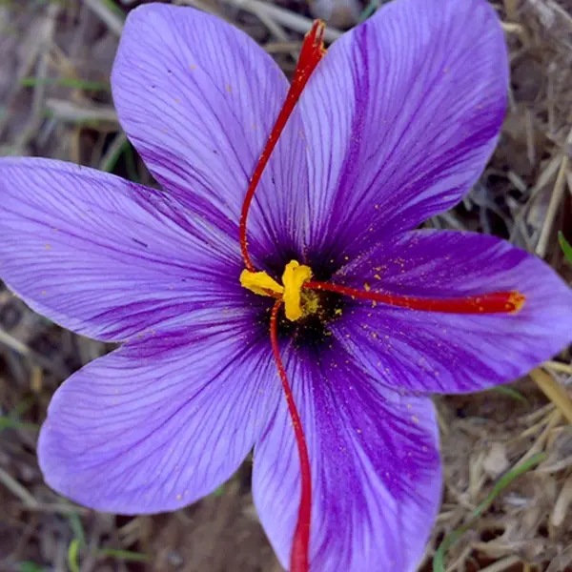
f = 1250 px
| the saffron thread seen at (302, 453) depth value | 5.3 inches |
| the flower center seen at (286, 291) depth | 5.4 inches |
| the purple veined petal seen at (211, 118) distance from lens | 5.4 inches |
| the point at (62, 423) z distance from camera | 5.4 inches |
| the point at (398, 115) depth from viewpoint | 5.3 inches |
